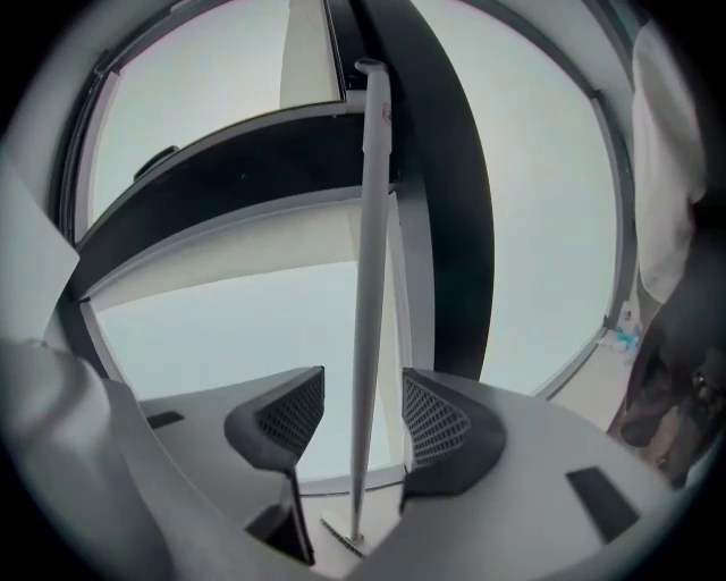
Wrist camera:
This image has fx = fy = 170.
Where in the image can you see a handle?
<369, 261>
